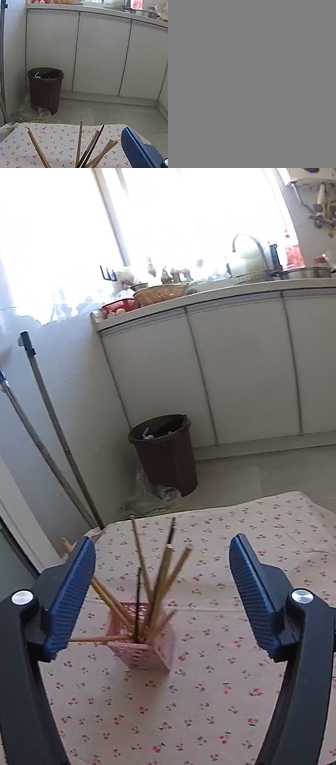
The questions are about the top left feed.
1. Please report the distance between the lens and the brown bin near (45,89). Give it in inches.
41.7
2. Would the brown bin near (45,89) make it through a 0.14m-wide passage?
no
